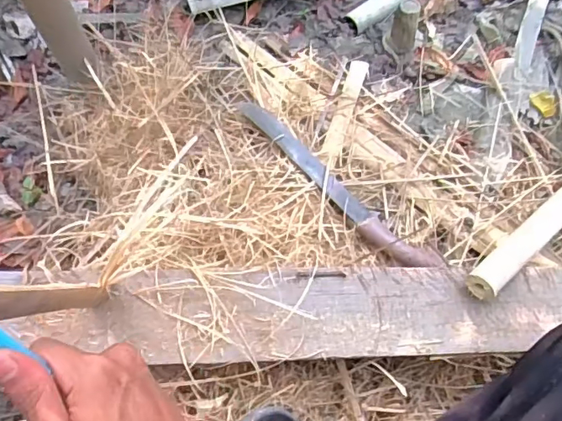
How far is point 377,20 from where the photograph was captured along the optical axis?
0.992 meters

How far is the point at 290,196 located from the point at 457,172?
0.901 ft

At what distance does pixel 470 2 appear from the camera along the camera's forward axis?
3.354 ft

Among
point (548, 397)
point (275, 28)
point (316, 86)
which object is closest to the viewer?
point (548, 397)

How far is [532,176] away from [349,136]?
302 mm

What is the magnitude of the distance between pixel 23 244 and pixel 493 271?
2.233ft

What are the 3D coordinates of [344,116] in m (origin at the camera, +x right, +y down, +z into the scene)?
(0.109, -0.161, 0.869)

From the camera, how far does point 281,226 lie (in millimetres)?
736

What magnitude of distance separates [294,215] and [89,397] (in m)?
0.516

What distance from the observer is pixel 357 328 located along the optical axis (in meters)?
0.598

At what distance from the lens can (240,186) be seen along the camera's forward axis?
2.573ft

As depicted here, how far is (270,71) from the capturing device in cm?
91.5

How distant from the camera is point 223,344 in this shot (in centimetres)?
58.2

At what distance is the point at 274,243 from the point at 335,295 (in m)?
0.144

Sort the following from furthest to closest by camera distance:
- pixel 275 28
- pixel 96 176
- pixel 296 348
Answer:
pixel 275 28 → pixel 96 176 → pixel 296 348

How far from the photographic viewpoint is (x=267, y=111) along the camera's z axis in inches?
34.01

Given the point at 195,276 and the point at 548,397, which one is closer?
the point at 548,397

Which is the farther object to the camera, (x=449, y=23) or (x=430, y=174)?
(x=449, y=23)

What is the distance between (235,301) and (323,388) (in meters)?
0.181

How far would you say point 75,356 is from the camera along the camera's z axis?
0.272 m

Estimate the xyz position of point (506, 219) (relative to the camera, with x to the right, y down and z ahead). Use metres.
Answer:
(0.337, 0.014, 0.763)

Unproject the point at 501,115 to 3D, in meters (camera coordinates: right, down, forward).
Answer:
(0.371, -0.159, 0.855)

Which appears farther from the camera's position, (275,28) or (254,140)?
(275,28)
